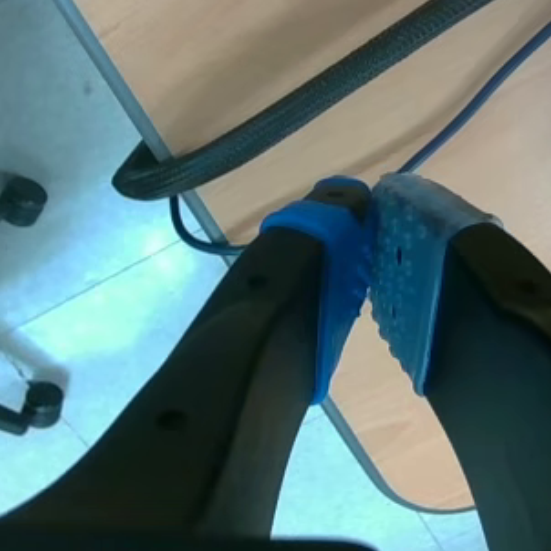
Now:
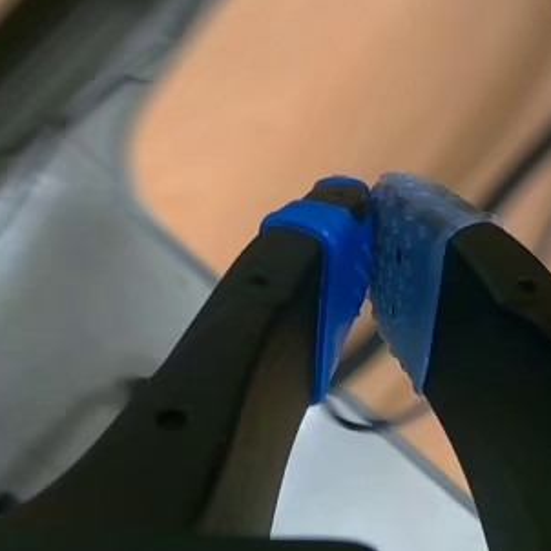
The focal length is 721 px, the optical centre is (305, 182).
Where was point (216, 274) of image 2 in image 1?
[73, 2]
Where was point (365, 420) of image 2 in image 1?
[211, 238]
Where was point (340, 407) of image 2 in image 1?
[187, 217]
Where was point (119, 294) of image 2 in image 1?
[16, 81]
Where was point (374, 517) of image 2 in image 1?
hidden
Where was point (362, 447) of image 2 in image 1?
hidden
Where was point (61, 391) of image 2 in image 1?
out of view
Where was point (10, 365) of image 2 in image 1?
out of view
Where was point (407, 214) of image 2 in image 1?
on the gripper
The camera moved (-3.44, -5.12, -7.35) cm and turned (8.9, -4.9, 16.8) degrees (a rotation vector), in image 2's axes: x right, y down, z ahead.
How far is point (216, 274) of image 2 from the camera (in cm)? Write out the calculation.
In image 1: (73, 2)
Lens distortion: small
With the camera's turn undone = (73, 2) rotated by (-8.9, 4.9, -16.8) degrees = (118, 181)
Parallax in x = 118 - 216 = -98 px
Pixels from centre = 118 - 305 = -187 px
Depth = (focal length * move right - pixels from centre * move ahead) / parallax = (721 * (-3.44) - (-187) * (-7.35)) / (-98) = (-2480.24 - 1374.45) / (-98) = -3854.69 / (-98) = 39.3 cm
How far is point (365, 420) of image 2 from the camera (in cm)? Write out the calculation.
In image 1: (211, 238)
Lens distortion: small
With the camera's turn undone = (211, 238) rotated by (-8.9, 4.9, -16.8) degrees = (308, 367)
Parallax in x = 308 - 365 = -57 px
Pixels from centre = 308 - 305 = 3 px
Depth = (focal length * move right - pixels from centre * move ahead) / parallax = (721 * (-3.44) - 3 * (-7.35)) / (-57) = (-2480.24 - (-22.05)) / (-57) = -2458.19 / (-57) = 43.1 cm
